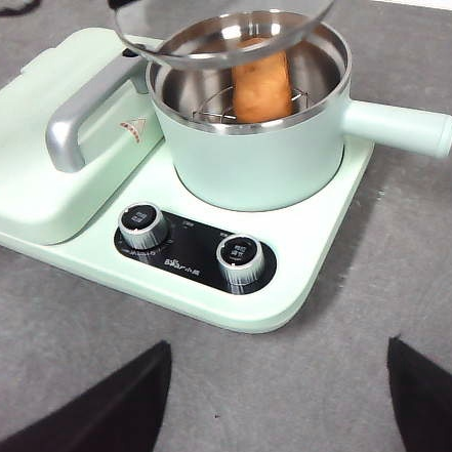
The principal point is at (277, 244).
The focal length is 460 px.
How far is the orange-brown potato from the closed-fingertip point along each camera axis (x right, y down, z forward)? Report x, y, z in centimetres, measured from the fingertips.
[-1.3, -15.2, 22.5]
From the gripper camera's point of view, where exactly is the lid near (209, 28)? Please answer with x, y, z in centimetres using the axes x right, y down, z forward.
[-5.8, -18.5, 39.6]
